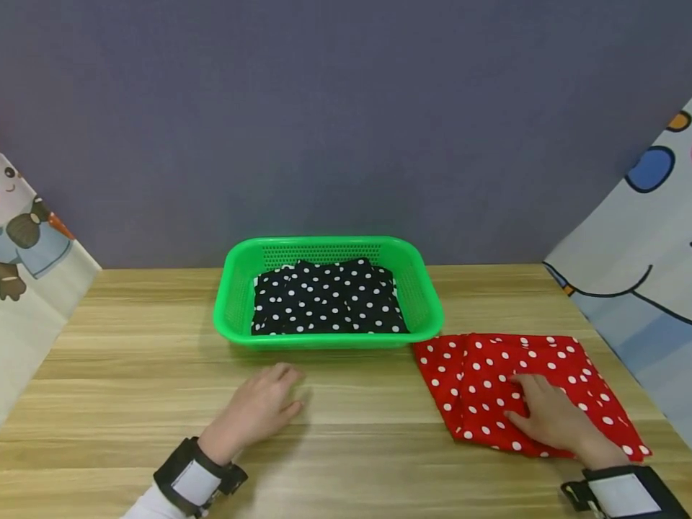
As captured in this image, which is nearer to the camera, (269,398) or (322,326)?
(269,398)

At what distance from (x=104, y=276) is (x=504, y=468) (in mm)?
805

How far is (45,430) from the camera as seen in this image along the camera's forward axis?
0.441 m

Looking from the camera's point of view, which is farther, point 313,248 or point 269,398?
point 313,248

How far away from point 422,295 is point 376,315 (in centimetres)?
8.9

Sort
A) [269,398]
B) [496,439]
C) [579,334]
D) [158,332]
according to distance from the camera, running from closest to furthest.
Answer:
[269,398], [496,439], [158,332], [579,334]

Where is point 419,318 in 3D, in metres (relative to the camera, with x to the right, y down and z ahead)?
(0.125, 0.115, 0.611)

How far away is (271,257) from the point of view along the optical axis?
0.700 meters

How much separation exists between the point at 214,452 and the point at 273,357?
24.0 cm

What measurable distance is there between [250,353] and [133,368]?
197 mm

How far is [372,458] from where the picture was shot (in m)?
0.473

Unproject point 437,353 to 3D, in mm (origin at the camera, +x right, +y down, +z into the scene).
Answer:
(155, 180, 605)

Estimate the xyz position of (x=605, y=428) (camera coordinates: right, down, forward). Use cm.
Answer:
(36.6, 26.9, 53.6)

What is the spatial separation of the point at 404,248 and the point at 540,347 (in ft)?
0.966

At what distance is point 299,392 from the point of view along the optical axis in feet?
1.740

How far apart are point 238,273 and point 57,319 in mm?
340

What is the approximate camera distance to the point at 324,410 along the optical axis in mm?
516

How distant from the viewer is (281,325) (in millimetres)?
565

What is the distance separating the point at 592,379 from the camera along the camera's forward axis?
59.9cm

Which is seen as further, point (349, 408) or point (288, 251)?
point (288, 251)

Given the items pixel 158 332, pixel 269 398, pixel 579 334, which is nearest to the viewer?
pixel 269 398

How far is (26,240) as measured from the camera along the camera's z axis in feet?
1.625

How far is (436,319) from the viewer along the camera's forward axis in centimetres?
57.1
